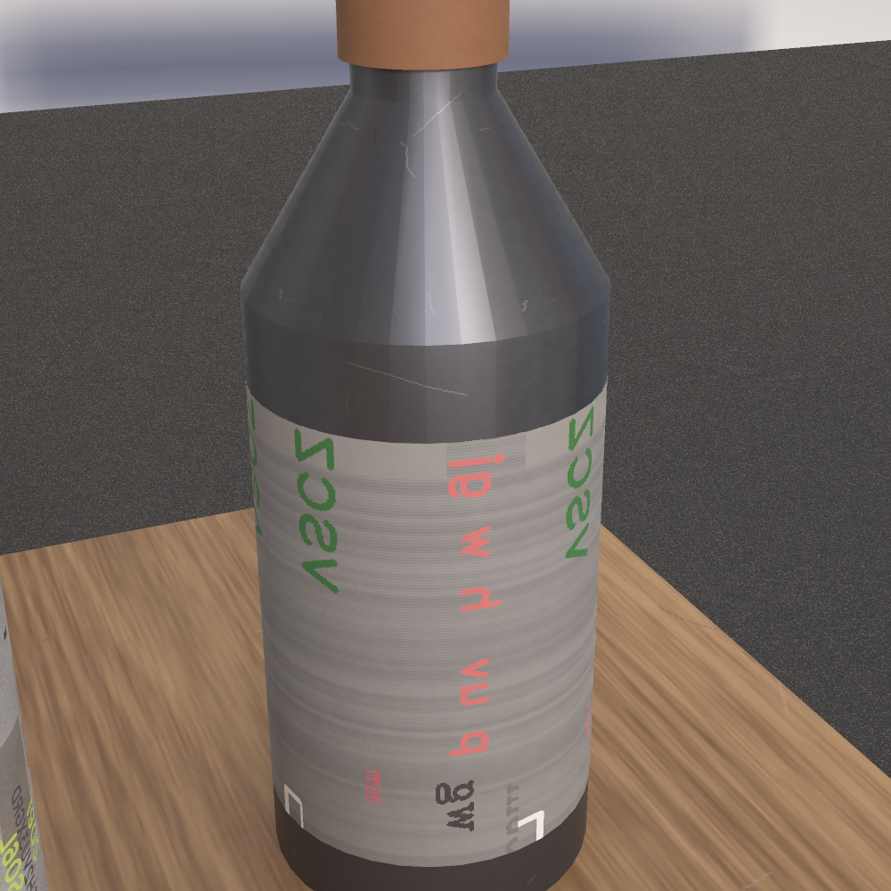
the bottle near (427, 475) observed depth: 9.7in.
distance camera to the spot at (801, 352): 97.4in.
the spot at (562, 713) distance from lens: 11.1in.
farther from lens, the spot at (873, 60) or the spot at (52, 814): The spot at (873, 60).
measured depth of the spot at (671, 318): 103.7in.
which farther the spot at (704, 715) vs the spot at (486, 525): The spot at (704, 715).
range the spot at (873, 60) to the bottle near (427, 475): 209.4in.
